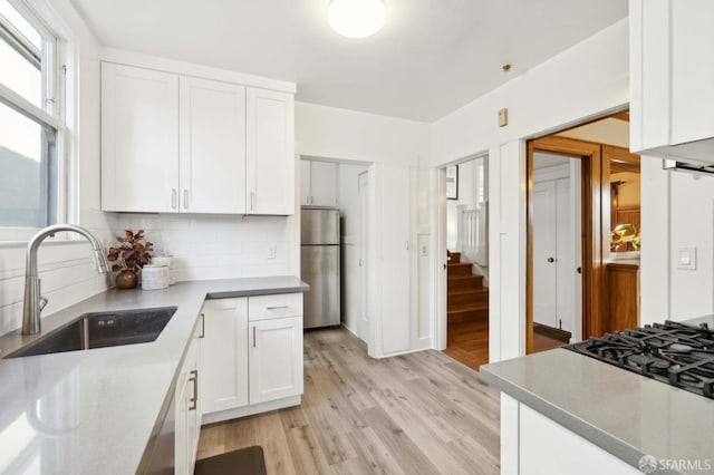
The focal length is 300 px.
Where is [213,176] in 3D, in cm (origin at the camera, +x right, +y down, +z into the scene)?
(-106, -45, 225)

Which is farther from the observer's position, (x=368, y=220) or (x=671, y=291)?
(x=368, y=220)

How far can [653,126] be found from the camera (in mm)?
662

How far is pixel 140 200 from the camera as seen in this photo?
207 centimetres

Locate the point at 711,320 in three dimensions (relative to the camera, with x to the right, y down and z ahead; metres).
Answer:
(1.45, 0.34, 1.25)

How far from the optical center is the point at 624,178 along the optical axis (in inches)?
176

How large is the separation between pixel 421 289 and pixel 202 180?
93.3 inches

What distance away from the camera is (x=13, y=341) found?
104cm

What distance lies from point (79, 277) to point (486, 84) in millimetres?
3062

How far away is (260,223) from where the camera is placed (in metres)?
2.65

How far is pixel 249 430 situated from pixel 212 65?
2557 millimetres

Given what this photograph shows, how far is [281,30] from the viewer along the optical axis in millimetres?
1840

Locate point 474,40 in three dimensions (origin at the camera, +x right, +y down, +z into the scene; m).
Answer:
(0.74, -1.24, 1.92)

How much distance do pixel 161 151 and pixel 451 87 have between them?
2.29 m

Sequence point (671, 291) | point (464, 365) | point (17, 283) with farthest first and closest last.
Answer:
1. point (464, 365)
2. point (671, 291)
3. point (17, 283)

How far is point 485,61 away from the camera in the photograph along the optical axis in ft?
7.11

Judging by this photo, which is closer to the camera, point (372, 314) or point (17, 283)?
point (17, 283)

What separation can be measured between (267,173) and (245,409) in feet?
5.69

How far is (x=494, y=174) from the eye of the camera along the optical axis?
2557 mm

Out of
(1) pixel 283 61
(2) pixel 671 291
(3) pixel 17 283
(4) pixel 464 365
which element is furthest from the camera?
(4) pixel 464 365

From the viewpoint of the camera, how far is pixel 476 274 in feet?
16.1

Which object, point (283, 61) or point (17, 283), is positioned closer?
point (17, 283)

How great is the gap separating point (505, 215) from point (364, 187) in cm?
158
